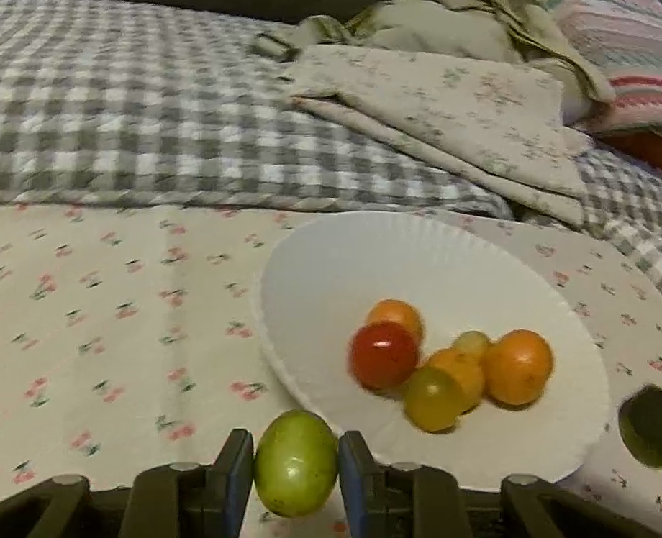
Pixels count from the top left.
The distance from the camera to point column 41, row 16 exceeds that to point column 650, row 288 by 0.166 metres.
The camera sees the green fruit at column 295, row 474 at a depth of 0.139 metres.
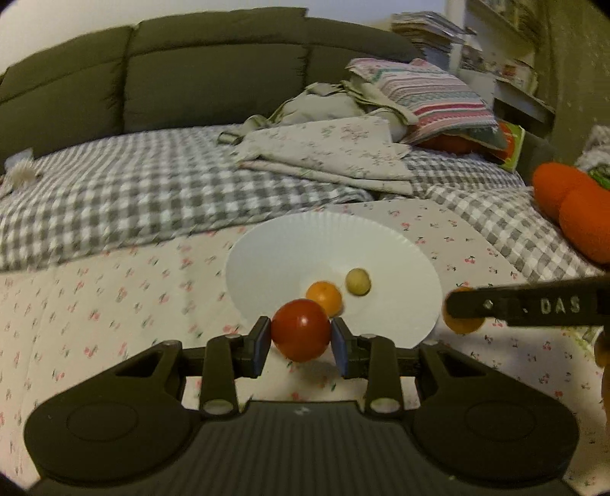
The distance from the camera to point column 212, row 221 exceeds that to the tomato at column 299, row 334 by 0.227 metres.
The camera sees point column 204, row 150 at a depth of 0.514 metres.
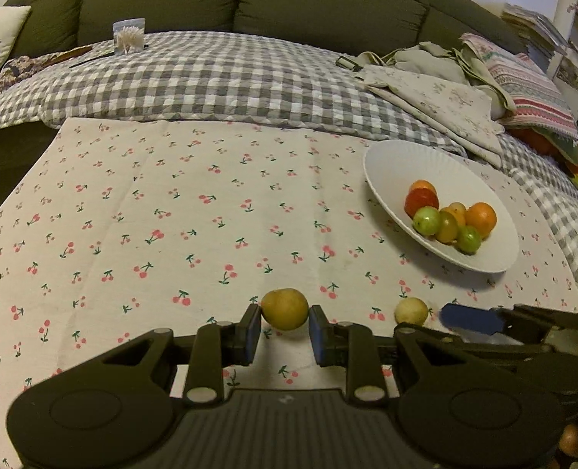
The distance from the camera to the grey checked blanket at column 212, row 79 exceeds that to the yellow-brown fruit at column 284, row 308 by 0.219 metres.
The camera sees point column 515, row 122 at a depth of 0.485 metres.
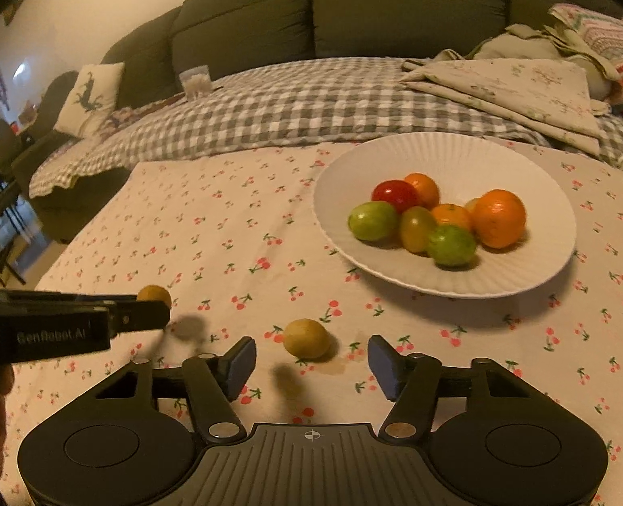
The distance from the camera to point column 358, row 156 exceeds that to point column 454, row 225 by 0.104 metres.
The camera sees the white ribbed plate at column 466, row 160 at a depth of 0.258 metres.
